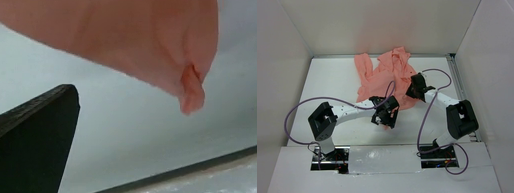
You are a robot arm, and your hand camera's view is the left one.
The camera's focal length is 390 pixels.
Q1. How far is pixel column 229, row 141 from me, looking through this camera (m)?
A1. Approx. 0.237 m.

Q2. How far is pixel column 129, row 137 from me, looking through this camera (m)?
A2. Approx. 0.236 m.

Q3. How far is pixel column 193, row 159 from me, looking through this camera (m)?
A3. Approx. 0.249 m.

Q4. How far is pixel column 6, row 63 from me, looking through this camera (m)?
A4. Approx. 0.199 m.

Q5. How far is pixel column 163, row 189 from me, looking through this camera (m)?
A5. Approx. 0.266 m.

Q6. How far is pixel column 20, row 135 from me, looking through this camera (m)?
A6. Approx. 0.112 m.

